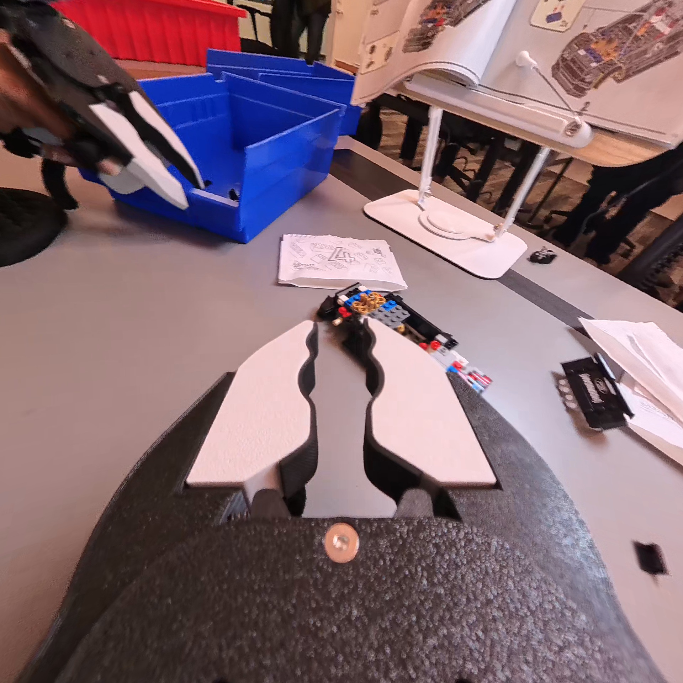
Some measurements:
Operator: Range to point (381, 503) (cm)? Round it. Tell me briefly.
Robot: The camera is 18 cm from point (381, 503).
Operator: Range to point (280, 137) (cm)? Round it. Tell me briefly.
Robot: The camera is 29 cm from point (280, 137).
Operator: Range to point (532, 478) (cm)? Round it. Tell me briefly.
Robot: The camera is 6 cm from point (532, 478).
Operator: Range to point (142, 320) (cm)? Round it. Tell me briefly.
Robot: The camera is 24 cm from point (142, 320).
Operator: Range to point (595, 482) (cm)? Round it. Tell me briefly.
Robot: The camera is 21 cm from point (595, 482).
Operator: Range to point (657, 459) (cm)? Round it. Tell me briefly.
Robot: The camera is 23 cm from point (657, 459).
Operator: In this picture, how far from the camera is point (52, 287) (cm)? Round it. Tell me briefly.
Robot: Depth: 25 cm.
